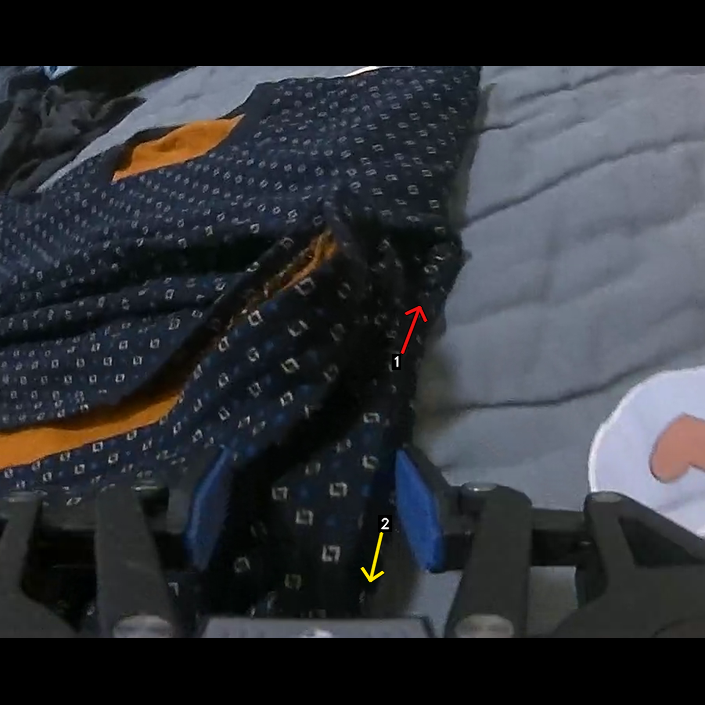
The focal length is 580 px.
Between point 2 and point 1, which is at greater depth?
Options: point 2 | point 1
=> point 1
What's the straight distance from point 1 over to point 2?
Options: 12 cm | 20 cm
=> 12 cm
